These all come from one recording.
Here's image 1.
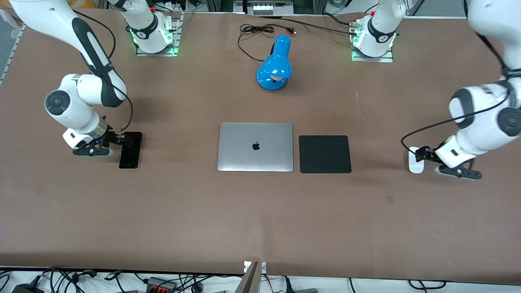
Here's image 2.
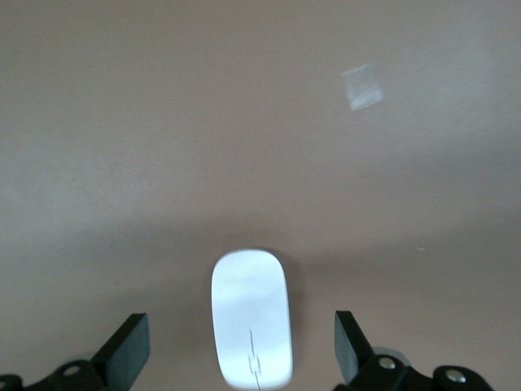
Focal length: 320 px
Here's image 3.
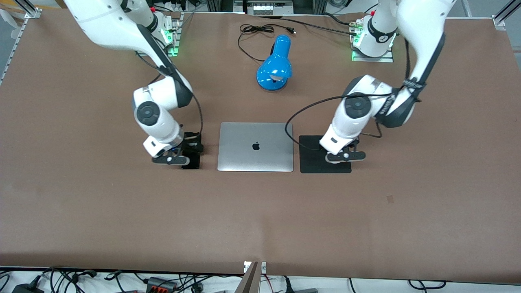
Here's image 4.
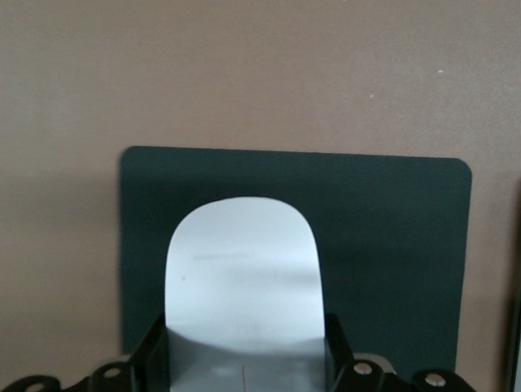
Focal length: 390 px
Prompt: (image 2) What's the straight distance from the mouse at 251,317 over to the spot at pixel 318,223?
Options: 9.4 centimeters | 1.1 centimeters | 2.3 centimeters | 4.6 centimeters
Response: 9.4 centimeters

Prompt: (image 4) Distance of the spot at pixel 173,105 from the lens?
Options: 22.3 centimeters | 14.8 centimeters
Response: 22.3 centimeters

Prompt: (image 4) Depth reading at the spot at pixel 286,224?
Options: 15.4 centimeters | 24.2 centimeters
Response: 15.4 centimeters

